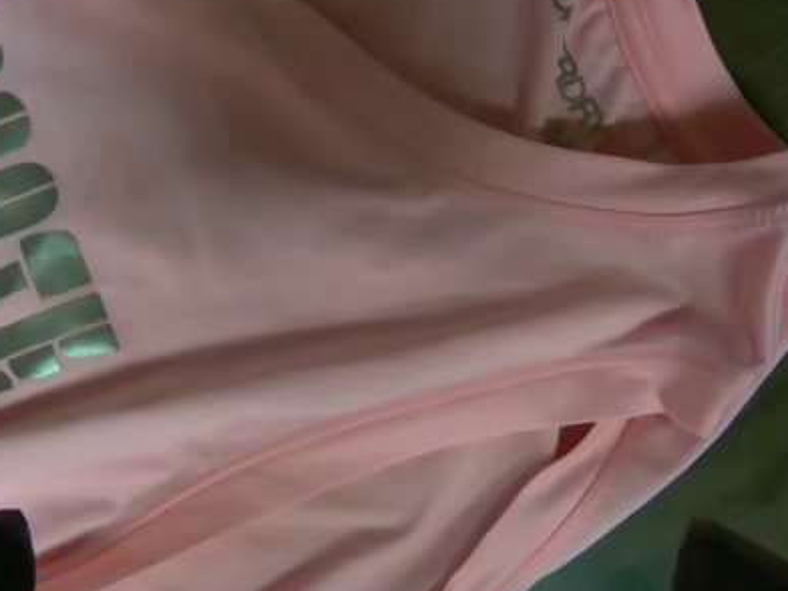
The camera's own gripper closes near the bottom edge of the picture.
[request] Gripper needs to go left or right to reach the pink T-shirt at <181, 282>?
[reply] Left.
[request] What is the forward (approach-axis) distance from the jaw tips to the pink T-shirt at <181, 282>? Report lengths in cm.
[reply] Approximately 11 centimeters.
